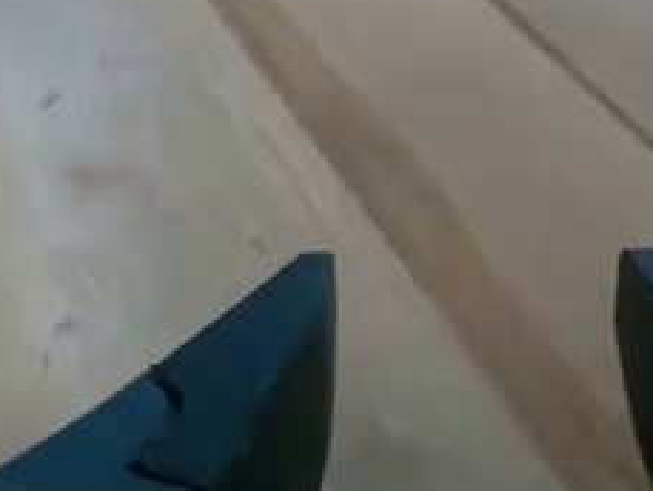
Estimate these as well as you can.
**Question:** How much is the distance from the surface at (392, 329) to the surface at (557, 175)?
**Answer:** Roughly 1.4 in in a straight line.

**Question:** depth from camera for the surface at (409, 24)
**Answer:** Somewhere near 6.6 in.

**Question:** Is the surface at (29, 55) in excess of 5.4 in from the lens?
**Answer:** yes

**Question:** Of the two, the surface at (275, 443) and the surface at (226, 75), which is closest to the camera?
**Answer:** The nearer one is the surface at (275, 443).

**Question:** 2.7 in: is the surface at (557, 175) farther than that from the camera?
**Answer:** yes

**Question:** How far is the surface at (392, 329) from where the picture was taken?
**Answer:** That's 5.0 in.

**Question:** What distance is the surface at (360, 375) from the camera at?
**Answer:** Maybe 4.9 in.

